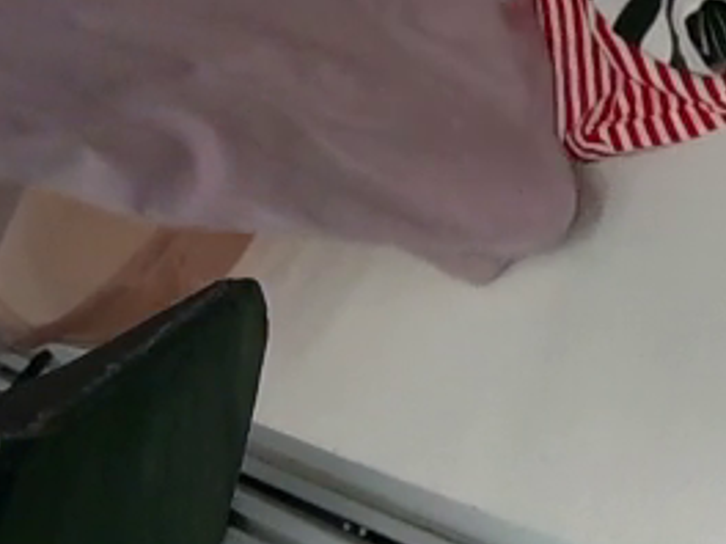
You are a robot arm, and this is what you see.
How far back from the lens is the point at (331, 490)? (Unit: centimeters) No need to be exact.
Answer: 61
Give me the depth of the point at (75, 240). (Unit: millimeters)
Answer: 850
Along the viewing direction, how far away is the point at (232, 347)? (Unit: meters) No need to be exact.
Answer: 0.14
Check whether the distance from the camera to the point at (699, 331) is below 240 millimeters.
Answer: No.
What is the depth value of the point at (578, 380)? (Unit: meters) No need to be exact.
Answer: 0.52
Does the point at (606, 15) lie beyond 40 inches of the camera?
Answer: No.
